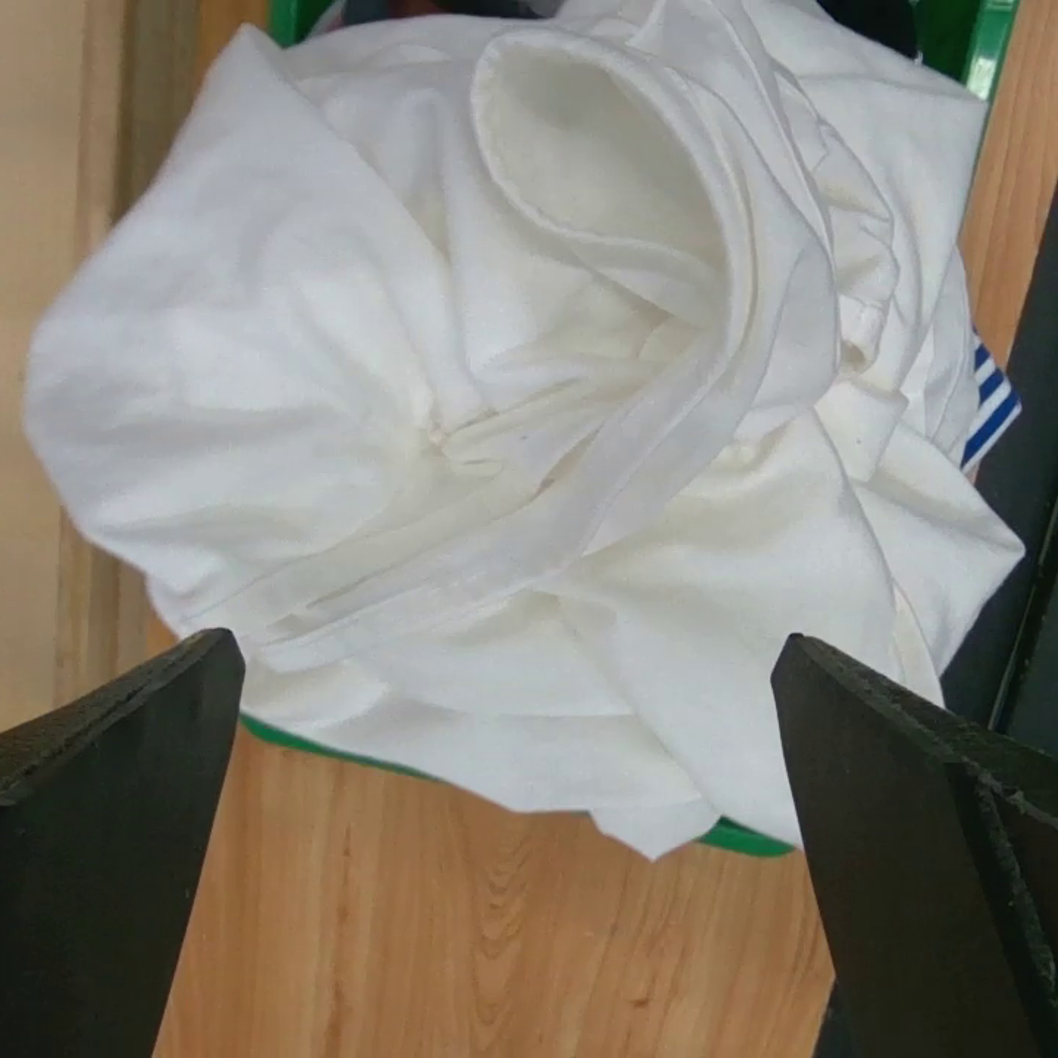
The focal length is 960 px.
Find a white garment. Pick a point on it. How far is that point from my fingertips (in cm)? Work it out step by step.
Where the fingertips would meet: pixel (508, 660), depth ≈ 14.9 cm
White garment: pixel (503, 387), depth ≈ 21.8 cm
Forward = object depth − fingertip depth = 21.8 − 14.9 = 6.9 cm
Right of the fingertips ≈ -0.1 cm
Down from the fingertips ≈ -5.3 cm
Total distance = √(forward² + right² + down²) = √(6.9² + (-0.1)² + (-5.3)²) = 8.7 cm
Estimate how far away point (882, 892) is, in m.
0.106
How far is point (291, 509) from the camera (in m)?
0.234
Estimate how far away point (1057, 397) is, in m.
0.378
